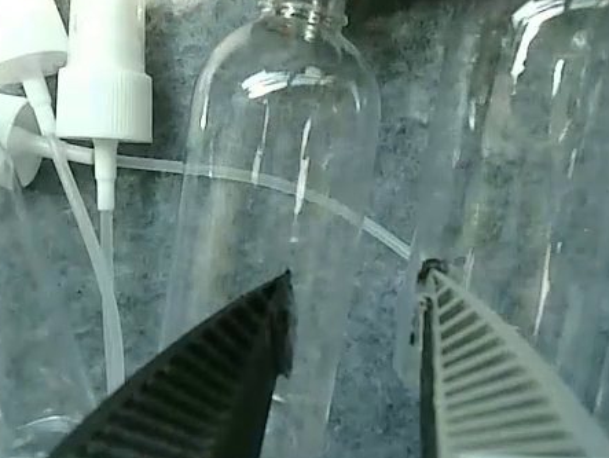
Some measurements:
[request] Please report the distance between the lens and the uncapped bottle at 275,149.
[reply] The camera sees the uncapped bottle at 275,149 at a depth of 15.9 centimetres.
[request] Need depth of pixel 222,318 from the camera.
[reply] Pixel 222,318 has a depth from the camera of 11.8 centimetres.
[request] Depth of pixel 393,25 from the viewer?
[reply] Pixel 393,25 appears at a camera distance of 15.4 centimetres.
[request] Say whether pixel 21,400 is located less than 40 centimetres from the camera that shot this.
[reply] yes
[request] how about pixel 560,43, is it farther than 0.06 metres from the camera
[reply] yes
